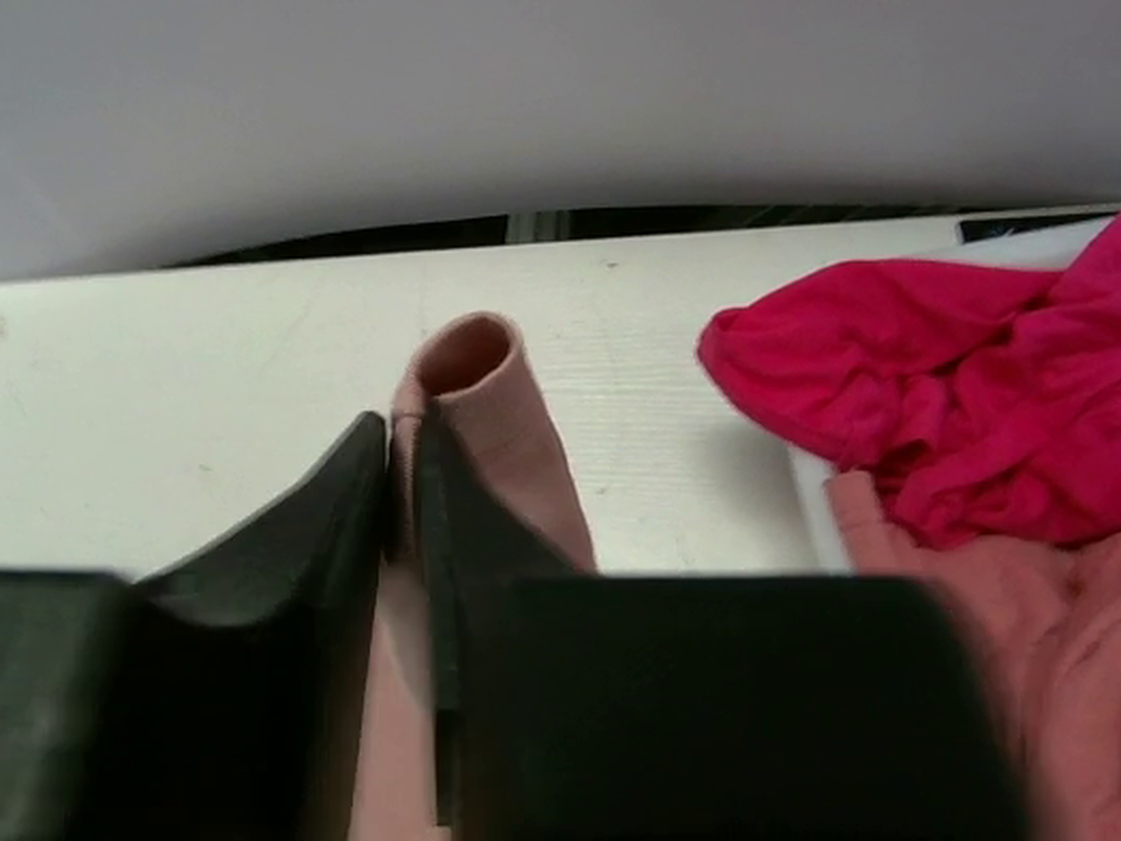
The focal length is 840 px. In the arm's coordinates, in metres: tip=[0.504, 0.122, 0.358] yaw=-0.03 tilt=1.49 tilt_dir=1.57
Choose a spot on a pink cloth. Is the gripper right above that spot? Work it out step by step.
Pink cloth: at (959, 381)
Where the gripper would land: (616, 737)
Error right in the image ≈ 0.180 m
Error up in the image ≈ 0.131 m
Image right, in the arm's axes = (cos(yaw), sin(yaw)) = (cos(-0.03), sin(-0.03)) = (1.000, -0.030)
Image up, in the arm's axes = (-sin(yaw), cos(yaw)) = (0.030, 1.000)
Move = error right · image right + error up · image up = 0.180 · (1.000, -0.030) + 0.131 · (0.030, 1.000) = (0.184, 0.126) m
Goal = tip + move = (0.504, 0.122) + (0.184, 0.126) = (0.688, 0.248) m
Length of the move = √(0.184² + 0.126²) = 0.223 m
Lined up (within 0.02 m)? 0.223 ≥ 0.02, so no
